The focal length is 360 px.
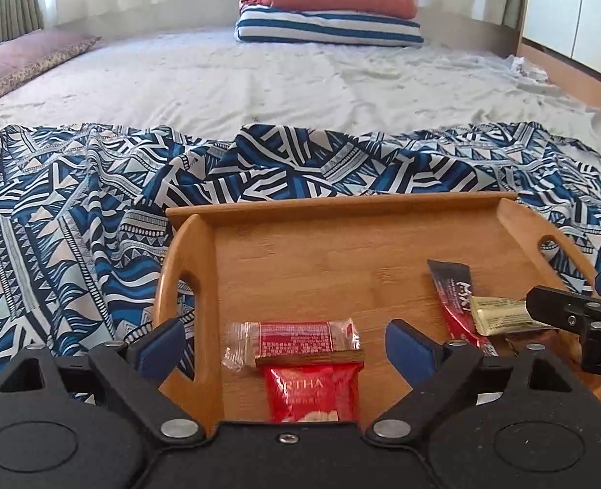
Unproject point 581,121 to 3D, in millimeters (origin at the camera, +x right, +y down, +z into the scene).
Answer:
(752, -318, 704)

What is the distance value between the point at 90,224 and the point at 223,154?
179 millimetres

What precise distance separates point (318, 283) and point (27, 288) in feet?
0.817

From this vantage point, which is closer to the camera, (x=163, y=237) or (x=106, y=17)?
(x=163, y=237)

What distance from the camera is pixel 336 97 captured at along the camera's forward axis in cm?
61.6

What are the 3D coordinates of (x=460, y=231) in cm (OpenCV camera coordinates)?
(15.8, -1.2, 33.4)

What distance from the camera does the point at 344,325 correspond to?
238mm

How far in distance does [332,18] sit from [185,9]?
67.0 cm

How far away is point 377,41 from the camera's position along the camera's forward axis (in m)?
1.056

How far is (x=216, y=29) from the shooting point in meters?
1.217

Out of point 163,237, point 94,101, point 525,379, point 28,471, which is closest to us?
point 28,471

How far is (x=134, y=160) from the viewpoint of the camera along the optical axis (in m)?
0.397

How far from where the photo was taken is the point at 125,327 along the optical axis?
207 millimetres

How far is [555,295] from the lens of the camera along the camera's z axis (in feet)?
0.579

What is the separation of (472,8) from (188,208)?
1.702 meters

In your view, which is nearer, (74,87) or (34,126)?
(34,126)

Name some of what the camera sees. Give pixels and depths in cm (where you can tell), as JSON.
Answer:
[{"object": "blue patterned cloth", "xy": [48, 231], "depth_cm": 30.6}, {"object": "purple pillow", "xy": [9, 68], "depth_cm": 80.5}, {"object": "grey bed sheet", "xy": [266, 85], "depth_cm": 66.6}, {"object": "red packet", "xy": [315, 391], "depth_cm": 17.4}, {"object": "clear-ended red snack bar", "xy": [305, 340]}, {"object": "wooden tray", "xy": [339, 250], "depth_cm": 30.5}]

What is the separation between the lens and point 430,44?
1.193 meters
